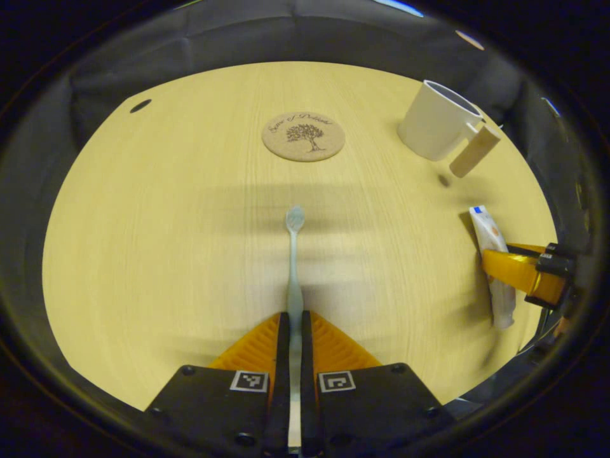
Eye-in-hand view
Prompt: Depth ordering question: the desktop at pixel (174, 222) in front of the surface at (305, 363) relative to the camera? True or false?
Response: False

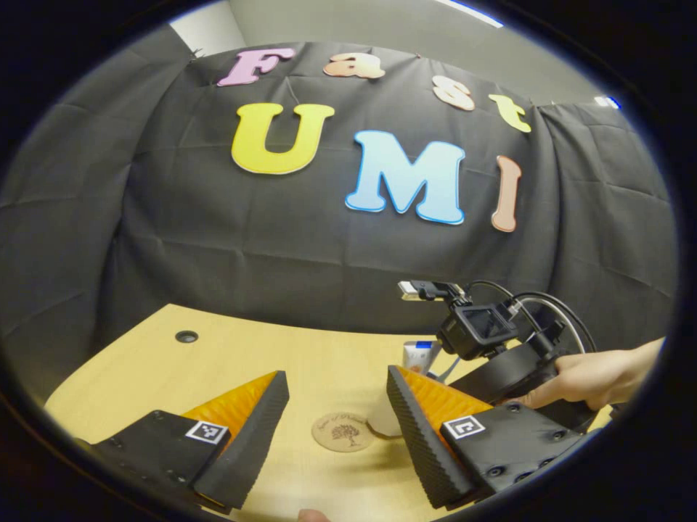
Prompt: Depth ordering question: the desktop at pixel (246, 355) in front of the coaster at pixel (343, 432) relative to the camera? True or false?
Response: False

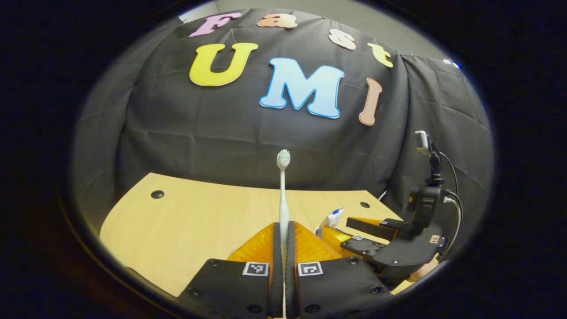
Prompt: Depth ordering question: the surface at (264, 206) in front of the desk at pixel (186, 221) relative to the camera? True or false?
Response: False

